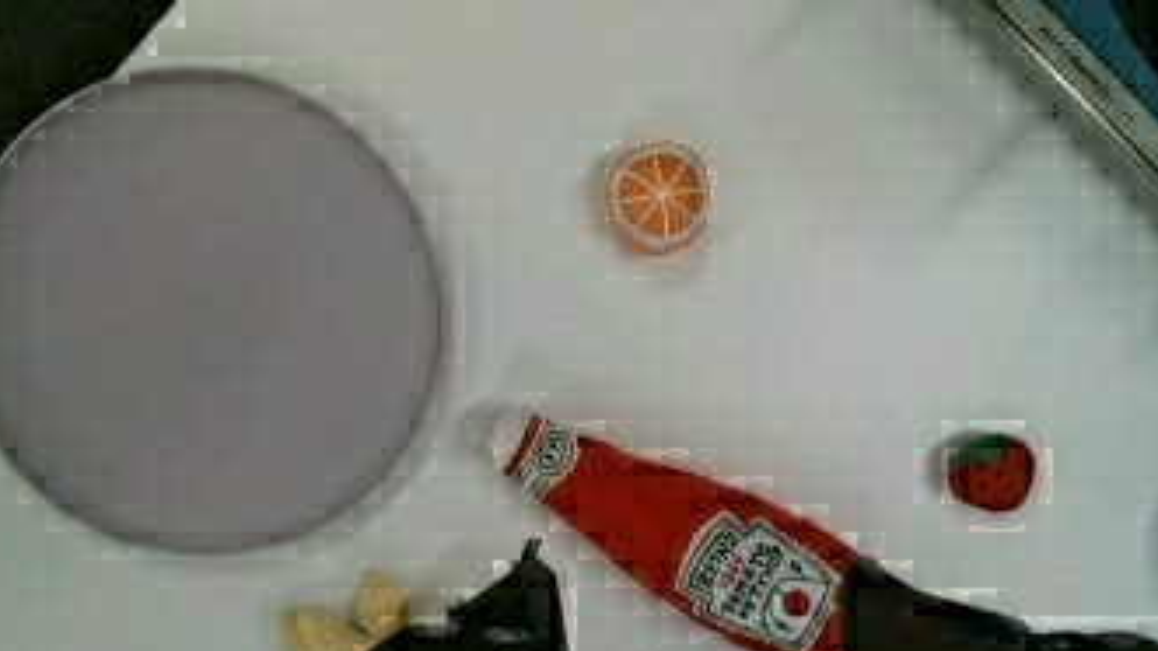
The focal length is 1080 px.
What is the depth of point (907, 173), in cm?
55.7
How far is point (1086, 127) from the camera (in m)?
0.563
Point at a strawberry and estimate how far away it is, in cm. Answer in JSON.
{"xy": [991, 463], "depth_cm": 55.3}
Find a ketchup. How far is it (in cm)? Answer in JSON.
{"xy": [732, 558], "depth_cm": 51.5}
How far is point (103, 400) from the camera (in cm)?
52.0
